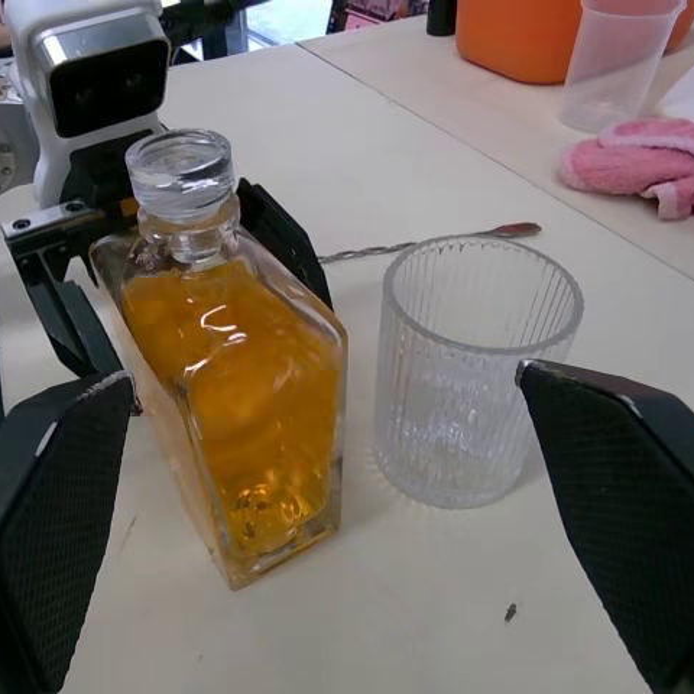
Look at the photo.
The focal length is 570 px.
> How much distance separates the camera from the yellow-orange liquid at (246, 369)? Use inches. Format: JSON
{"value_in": 6.2}
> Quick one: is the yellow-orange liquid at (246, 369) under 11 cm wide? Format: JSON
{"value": true}
